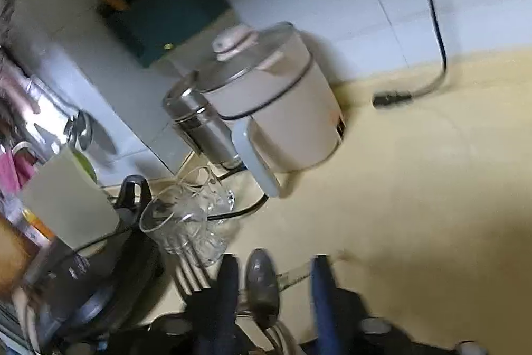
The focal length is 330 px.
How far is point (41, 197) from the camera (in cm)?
43.0
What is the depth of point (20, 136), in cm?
88.8
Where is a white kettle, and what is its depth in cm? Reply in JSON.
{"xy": [265, 84], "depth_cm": 39.7}
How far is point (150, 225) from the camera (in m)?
0.43
